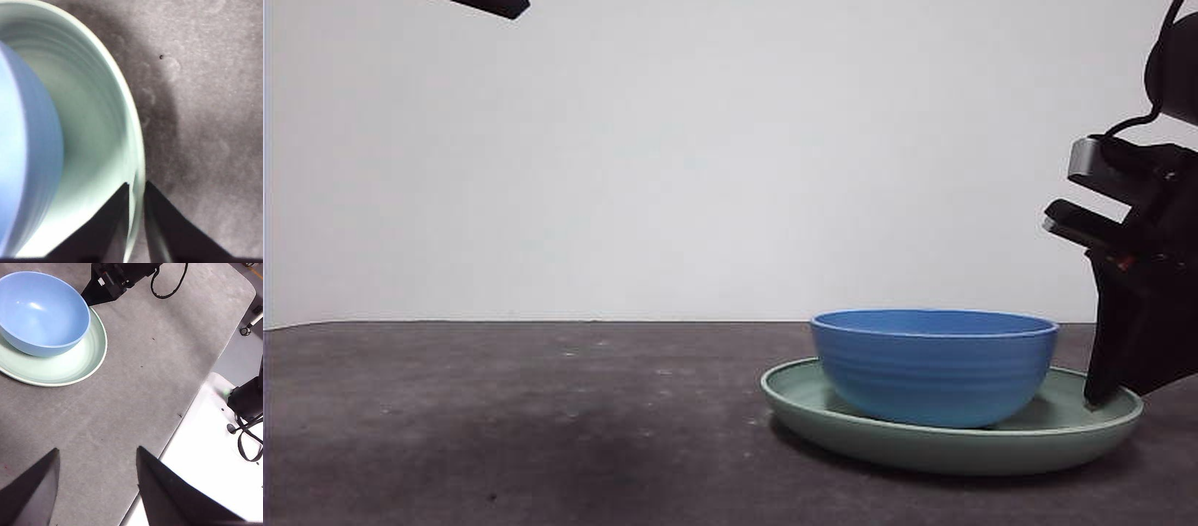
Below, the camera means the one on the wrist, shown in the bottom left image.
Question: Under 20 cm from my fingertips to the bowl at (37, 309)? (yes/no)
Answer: No.

